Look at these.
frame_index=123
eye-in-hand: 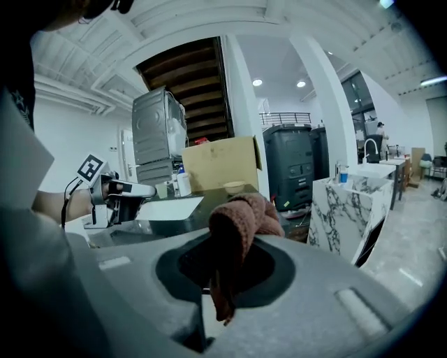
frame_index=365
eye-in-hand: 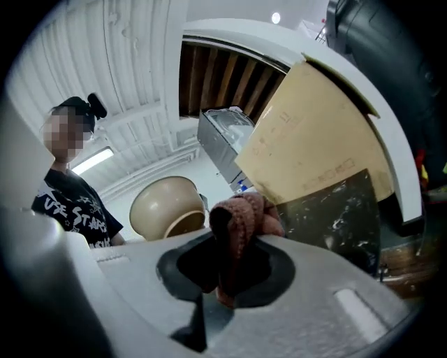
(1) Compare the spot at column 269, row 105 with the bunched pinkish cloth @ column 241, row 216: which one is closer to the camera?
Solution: the bunched pinkish cloth @ column 241, row 216
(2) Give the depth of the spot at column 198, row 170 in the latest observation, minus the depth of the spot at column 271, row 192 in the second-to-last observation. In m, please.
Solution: 1.775 m
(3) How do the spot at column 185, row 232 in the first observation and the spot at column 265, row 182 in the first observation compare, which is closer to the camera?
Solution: the spot at column 185, row 232 in the first observation
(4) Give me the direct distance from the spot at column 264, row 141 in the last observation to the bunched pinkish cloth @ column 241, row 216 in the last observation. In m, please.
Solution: 0.375 m
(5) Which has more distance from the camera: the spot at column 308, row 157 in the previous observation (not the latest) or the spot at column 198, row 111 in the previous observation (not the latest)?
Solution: the spot at column 198, row 111 in the previous observation (not the latest)
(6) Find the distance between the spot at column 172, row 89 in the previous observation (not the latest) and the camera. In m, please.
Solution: 1.446 m
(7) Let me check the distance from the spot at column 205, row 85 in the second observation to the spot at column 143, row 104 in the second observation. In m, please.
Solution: 1.034 m
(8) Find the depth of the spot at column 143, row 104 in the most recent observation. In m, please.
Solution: 1.216 m
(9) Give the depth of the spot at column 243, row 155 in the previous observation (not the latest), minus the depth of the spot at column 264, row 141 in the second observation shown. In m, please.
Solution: 0.334 m
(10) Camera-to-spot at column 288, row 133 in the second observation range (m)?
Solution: 0.302 m
